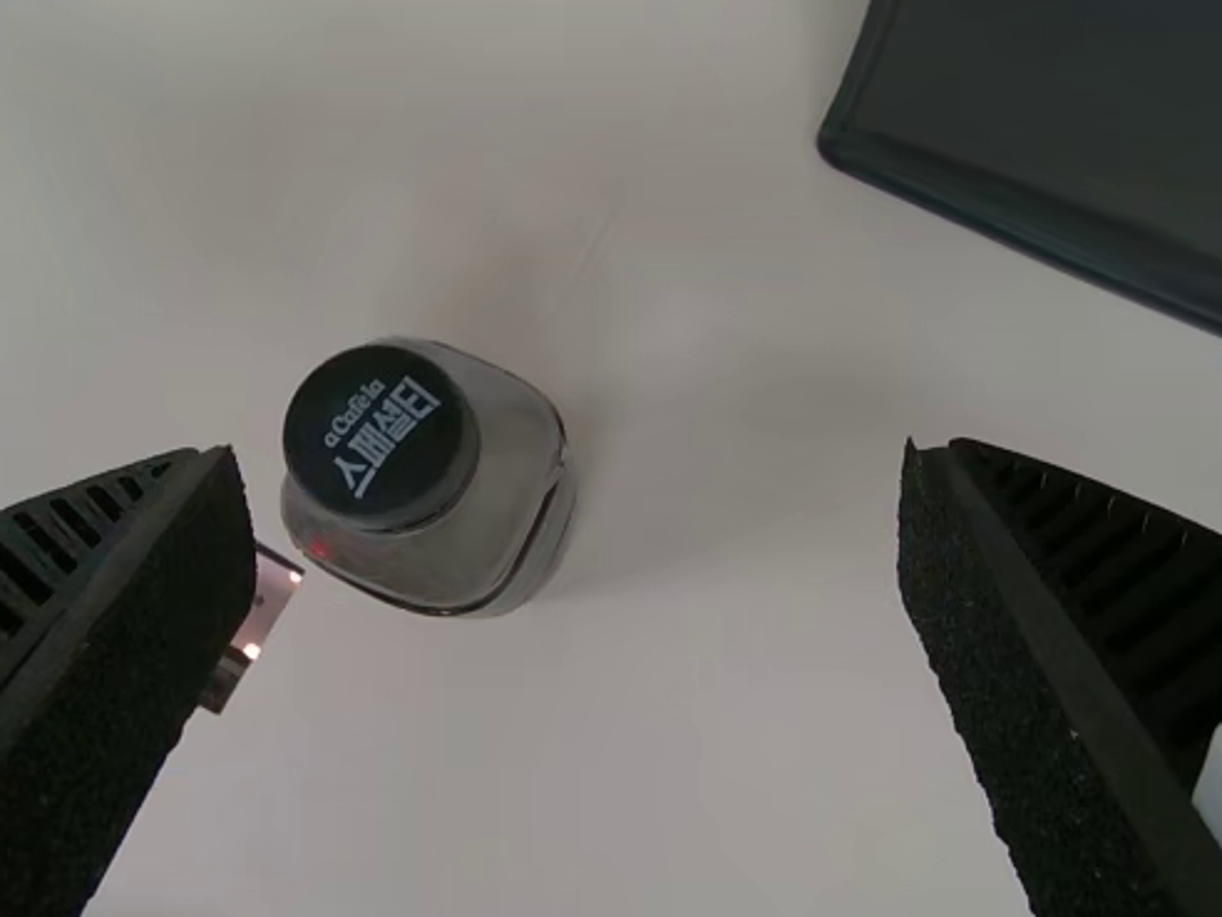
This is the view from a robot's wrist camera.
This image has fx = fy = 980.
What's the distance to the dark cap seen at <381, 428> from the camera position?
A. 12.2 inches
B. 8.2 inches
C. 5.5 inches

B

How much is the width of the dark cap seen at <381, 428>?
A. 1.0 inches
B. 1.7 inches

B

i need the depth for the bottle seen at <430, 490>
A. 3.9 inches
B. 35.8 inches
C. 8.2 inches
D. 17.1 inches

C

